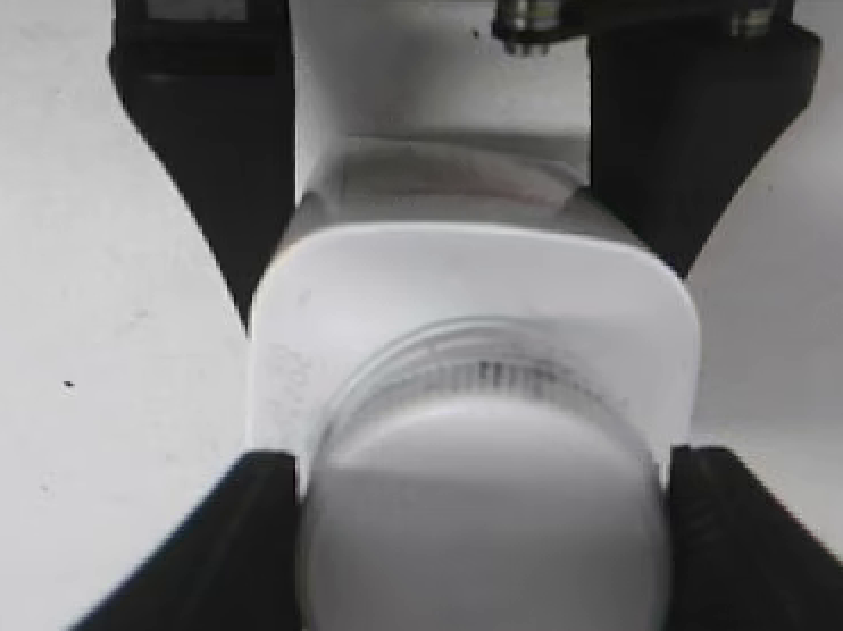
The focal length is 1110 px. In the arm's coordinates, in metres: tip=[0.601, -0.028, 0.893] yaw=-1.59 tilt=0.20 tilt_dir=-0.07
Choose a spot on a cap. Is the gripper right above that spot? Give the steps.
Cap: pixel (482, 595)
Spot straight below the gripper: (487, 534)
Error right in the image ~ -0.001 m
Error up in the image ~ -0.003 m
Image right, in the arm's axes = (cos(yaw), sin(yaw)) = (cos(-1.59), sin(-1.59)) = (-0.019, -1.000)
Image up, in the arm's axes = (-sin(yaw), cos(yaw)) = (1.000, -0.019)
Move = error right * image right + error up * image up = -0.001 * (-0.019, -1.000) + (-0.003) * (1.000, -0.019) = (-0.003, 0.001) m
Target = tip + move = (0.601, -0.028) + (-0.003, 0.001) = (0.598, -0.027) m
Distance to move = sqrt((-0.003)**2 + 0.001**2) = 0.003 m
Lined up (within 0.02 m)? 0.003 < 0.02, so yes
